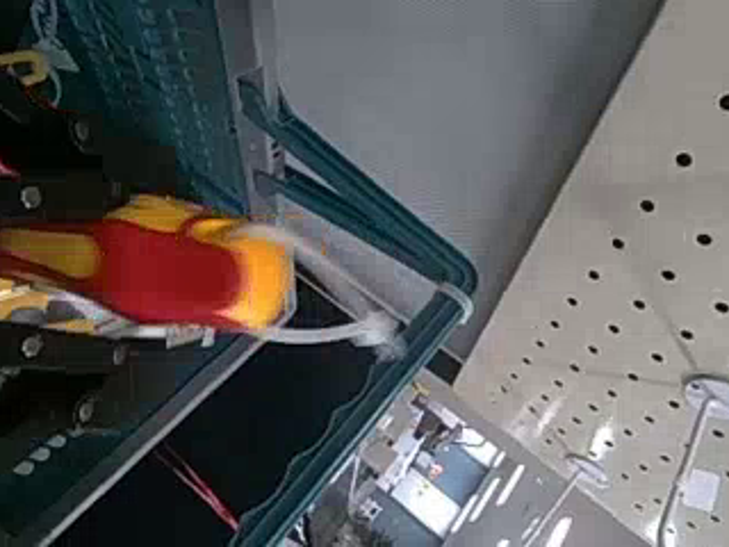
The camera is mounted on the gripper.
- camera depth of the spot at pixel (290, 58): 376 millimeters
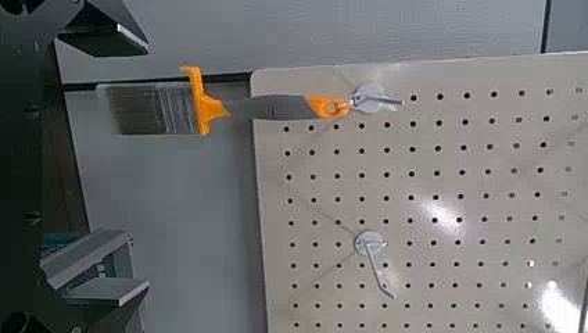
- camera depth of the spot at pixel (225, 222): 410 millimeters
